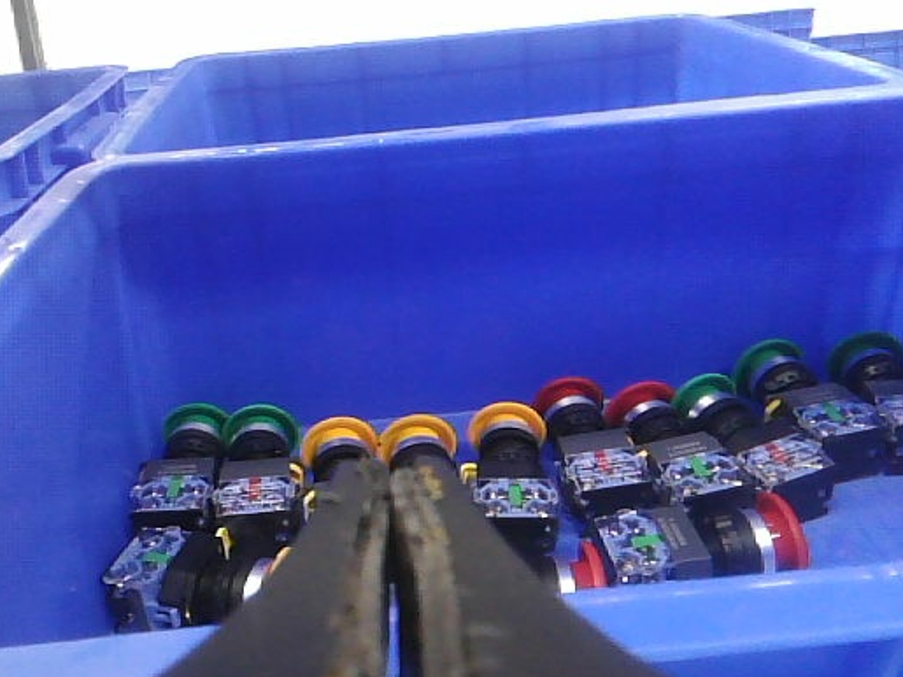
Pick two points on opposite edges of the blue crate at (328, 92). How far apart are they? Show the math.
True size: about 42.3 cm
Opposite edges: (133, 109), (816, 49)
Apparent size = sqrt((816 - 133)^2 + (109 - 49)^2) = 686 px
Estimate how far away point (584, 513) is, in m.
0.381
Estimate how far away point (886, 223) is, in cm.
43.9
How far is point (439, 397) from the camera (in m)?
0.468
